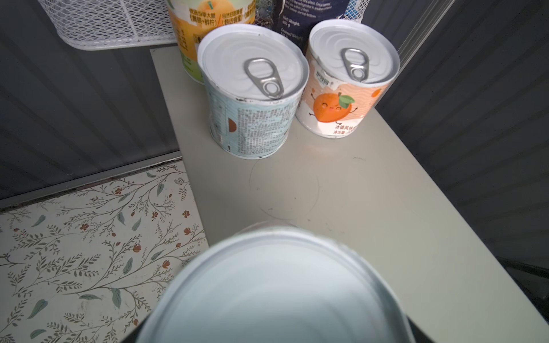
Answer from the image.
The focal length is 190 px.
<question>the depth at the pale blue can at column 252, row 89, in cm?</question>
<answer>About 12.1 cm.</answer>
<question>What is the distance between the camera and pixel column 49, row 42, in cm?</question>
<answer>About 27.5 cm.</answer>
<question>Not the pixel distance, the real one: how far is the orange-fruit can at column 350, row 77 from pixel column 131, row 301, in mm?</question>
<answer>About 526 mm.</answer>
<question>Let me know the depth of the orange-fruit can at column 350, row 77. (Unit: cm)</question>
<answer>About 14.2 cm.</answer>
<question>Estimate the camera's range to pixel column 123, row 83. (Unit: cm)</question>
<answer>About 36.0 cm.</answer>
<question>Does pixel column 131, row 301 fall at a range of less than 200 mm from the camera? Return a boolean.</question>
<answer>False</answer>
